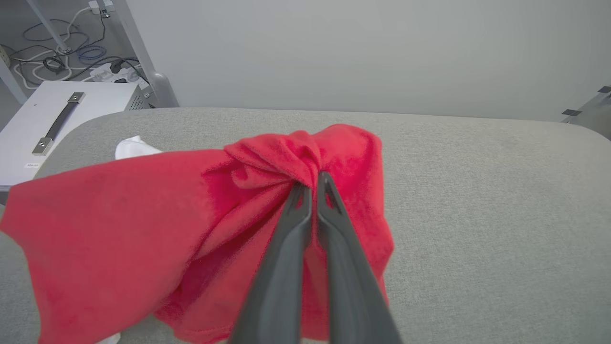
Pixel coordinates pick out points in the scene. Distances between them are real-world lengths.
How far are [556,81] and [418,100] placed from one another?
0.34m

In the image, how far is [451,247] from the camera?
0.27 metres

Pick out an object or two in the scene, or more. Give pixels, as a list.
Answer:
- red soft-knit T-shirt (143, 229)

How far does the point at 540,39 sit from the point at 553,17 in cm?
4.9

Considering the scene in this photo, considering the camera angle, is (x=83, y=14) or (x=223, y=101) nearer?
(x=223, y=101)

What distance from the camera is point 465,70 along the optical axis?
0.54 metres

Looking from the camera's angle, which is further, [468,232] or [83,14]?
[83,14]

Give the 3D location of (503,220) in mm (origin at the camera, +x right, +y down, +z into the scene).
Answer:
(261, 74, 296)

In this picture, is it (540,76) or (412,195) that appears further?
(540,76)

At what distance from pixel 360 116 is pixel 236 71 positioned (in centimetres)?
32.8

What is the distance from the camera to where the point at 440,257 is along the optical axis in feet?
0.84

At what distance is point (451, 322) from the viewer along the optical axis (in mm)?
223

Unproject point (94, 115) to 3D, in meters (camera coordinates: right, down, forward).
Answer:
(-0.528, -0.122, 0.570)

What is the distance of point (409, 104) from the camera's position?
63.0 cm

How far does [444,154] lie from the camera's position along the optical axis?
35.7 centimetres

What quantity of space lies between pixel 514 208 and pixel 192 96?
705 millimetres

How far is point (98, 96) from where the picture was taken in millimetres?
605

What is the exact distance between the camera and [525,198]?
1.064 ft
